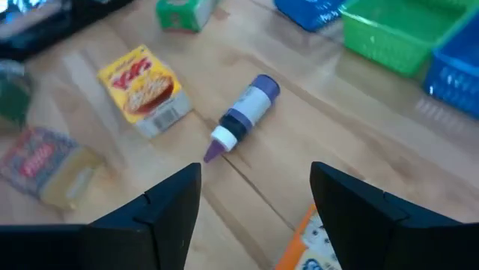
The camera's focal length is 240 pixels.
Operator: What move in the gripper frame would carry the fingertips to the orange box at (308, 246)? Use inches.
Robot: The TCP reaches the orange box at (308, 246) after a tool-frame translation of 1.6 in right, 3.3 in down and 1.7 in forward.
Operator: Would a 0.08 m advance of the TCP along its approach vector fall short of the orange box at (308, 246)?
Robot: nope
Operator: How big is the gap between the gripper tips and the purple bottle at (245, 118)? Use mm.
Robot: approx 154 mm
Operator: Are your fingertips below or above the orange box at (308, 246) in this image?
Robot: The fingertips appear above the orange box at (308, 246) in the image.
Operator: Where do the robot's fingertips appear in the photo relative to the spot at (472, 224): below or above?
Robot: In the photo, the robot's fingertips are above the spot at (472, 224).
